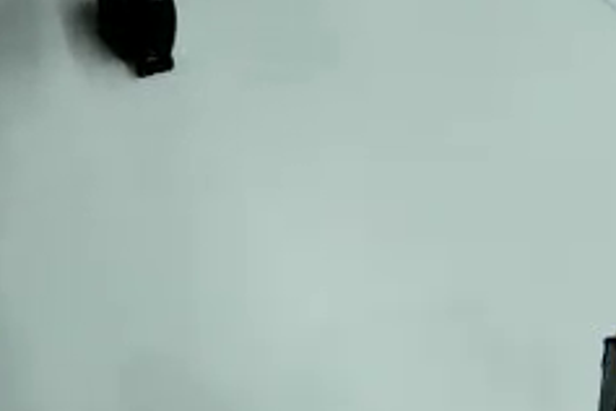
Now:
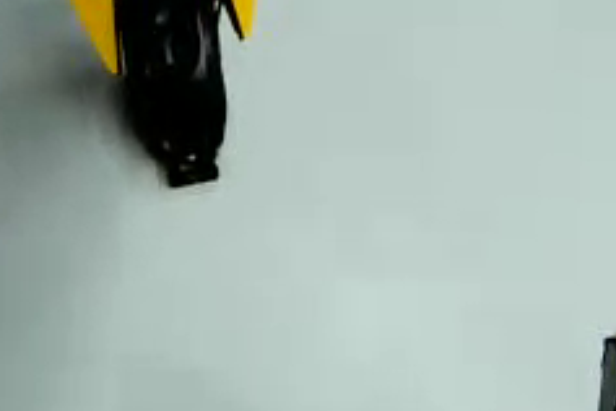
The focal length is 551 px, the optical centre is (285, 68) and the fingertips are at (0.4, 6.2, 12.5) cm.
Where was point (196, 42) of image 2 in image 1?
out of view
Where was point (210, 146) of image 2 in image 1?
[165, 44]
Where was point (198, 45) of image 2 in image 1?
out of view
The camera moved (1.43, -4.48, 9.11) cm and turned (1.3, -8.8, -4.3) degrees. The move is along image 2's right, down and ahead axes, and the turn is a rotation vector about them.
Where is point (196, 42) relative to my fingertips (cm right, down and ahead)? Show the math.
In image 1: out of view, so can't triangulate
Estimated depth ≈ 23.5 cm
Right of the camera = (x - centre x) · depth / focal length = (196 - 285) · 23.5 / 551 = -3.8 cm
Down from the camera = (y - centre y) · depth / focal length = (42 - 68) · 23.5 / 551 = -1.1 cm
Offset = (right, down, depth) - fingertips = (-3.8, -1.1, 23.5) - (0.4, 6.2, 12.5) = (-4.2, -7.3, 11.0) cm
Would closing now pinch that exact spot? no
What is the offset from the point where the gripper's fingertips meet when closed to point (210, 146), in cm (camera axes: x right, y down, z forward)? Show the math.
In image 1: (165, 44)
Lens distortion: small
Corrected for the turn = (165, 44) rotated by (-1.3, 8.8, 4.3) degrees = (253, 51)
Disparity in y = 51 - 146 = -95 px
Pixels from centre = 51 - 68 = -17 px
Depth = (focal length · move down - pixels from centre · move ahead) / disparity = (551 · (-4.48) - (-17) · 9.11) / (-95) = (-2468.48 - (-154.87)) / (-95) = -2313.61 / (-95) = 24.4 cm
Right of the camera = (x - centre x) · depth / focal length = (210 - 285) · 24.4 / 551 = -3.3 cm
Down from the camera = (y - centre y) · depth / focal length = (146 - 68) · 24.4 / 551 = 3.5 cm
Offset = (right, down, depth) - fingertips = (-3.3, 3.5, 24.4) - (0.4, 6.2, 12.5) = (-3.7, -2.7, 11.9) cm
Would closing now pinch that exact spot? no
